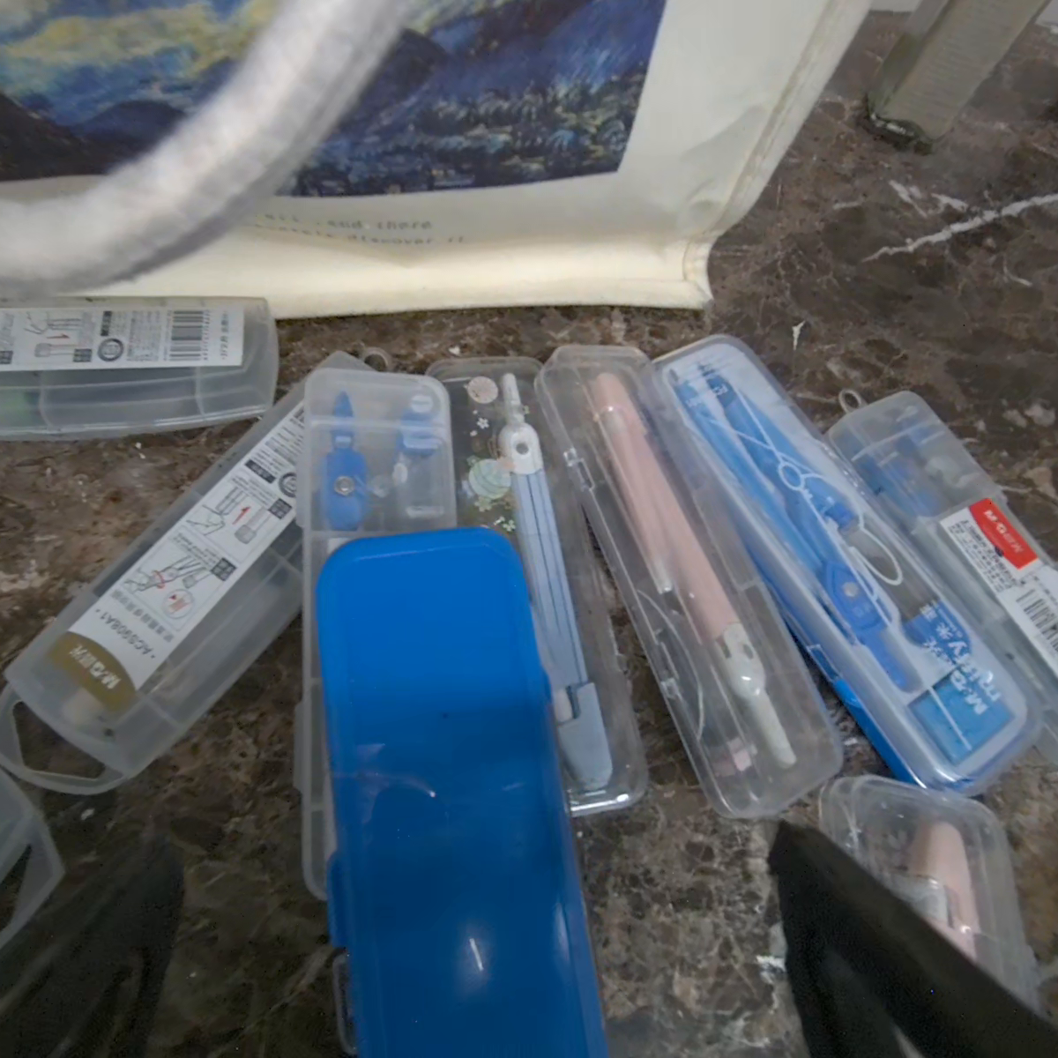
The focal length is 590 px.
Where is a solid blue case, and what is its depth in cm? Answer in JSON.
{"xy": [440, 778], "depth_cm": 12.9}
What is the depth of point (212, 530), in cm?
16.5
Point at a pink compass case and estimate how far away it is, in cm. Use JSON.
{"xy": [688, 587], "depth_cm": 17.5}
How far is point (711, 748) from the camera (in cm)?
15.7
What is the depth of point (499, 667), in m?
0.14
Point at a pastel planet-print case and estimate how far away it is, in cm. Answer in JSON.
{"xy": [492, 475], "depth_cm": 18.7}
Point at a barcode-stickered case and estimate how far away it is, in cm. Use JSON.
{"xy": [1008, 578], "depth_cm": 19.4}
